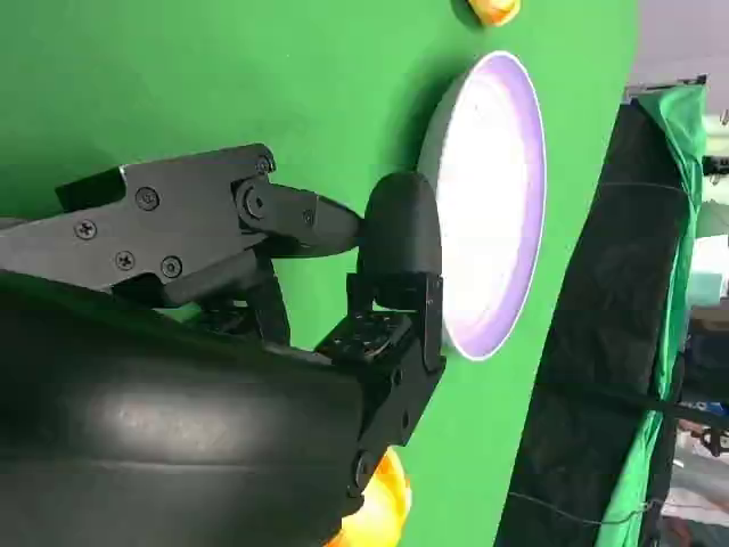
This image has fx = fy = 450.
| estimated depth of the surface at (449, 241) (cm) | 29.7 |
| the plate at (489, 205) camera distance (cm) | 33.2 |
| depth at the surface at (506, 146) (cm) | 33.6 |
